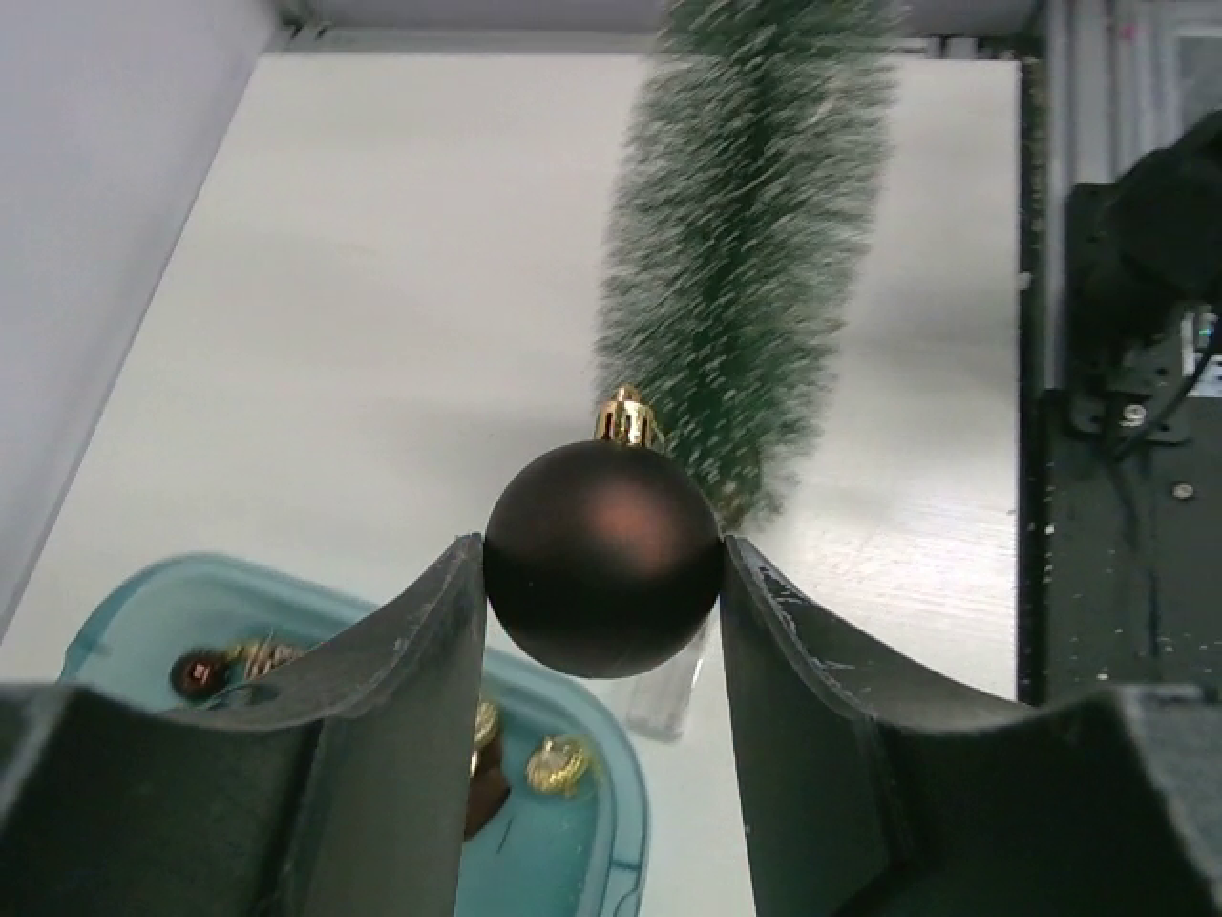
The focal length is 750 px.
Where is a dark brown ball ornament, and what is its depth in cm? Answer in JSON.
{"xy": [604, 556], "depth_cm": 13.0}
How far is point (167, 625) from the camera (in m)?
0.479
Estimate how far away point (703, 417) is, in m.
0.343
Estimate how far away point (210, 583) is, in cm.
46.5
